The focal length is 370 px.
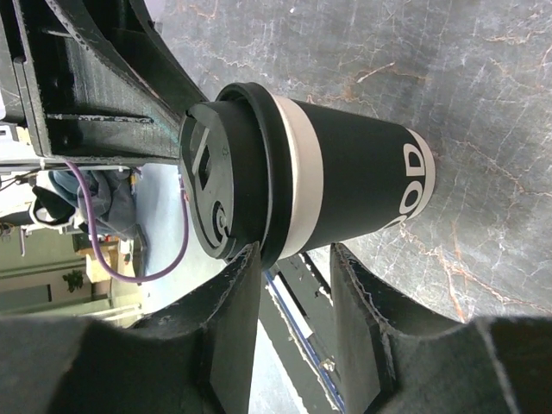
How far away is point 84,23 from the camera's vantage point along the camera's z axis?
7.00 inches

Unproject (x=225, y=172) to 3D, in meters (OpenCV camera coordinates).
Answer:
(-0.019, -0.013, 0.148)

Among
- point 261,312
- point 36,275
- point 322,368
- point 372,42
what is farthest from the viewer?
point 36,275

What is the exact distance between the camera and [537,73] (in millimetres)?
162

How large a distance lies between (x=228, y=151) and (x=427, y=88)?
0.135 metres

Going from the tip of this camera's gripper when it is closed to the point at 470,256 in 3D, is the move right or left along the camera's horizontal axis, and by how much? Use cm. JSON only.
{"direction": "right", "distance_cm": 9.8}

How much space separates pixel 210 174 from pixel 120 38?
0.120m

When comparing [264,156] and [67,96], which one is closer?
[264,156]

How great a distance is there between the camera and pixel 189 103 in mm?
239

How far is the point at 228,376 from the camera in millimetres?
80

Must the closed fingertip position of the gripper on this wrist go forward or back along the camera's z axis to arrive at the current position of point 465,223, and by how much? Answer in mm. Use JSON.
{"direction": "forward", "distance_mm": 48}

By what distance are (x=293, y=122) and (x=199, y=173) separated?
53mm

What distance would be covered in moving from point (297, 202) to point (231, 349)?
0.074 meters

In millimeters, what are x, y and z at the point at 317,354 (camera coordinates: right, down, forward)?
(37, 130, 324)

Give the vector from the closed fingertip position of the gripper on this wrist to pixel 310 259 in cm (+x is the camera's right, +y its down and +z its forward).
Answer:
(2.3, 2.9, 17.7)

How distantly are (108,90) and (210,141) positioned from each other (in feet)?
0.245

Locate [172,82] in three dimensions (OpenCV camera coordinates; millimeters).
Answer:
(-63, -77, 234)

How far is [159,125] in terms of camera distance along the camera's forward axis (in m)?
0.201

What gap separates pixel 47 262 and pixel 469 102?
19.821 ft

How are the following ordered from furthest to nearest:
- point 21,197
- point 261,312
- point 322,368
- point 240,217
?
point 21,197 > point 261,312 > point 322,368 > point 240,217

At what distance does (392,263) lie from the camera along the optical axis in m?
0.245

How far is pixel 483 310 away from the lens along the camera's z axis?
0.632 feet

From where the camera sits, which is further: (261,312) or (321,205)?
(261,312)

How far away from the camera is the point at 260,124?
0.479 ft

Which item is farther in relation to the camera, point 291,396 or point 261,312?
point 261,312

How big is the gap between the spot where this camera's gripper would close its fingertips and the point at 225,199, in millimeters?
34

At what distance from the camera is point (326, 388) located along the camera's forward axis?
0.314 meters
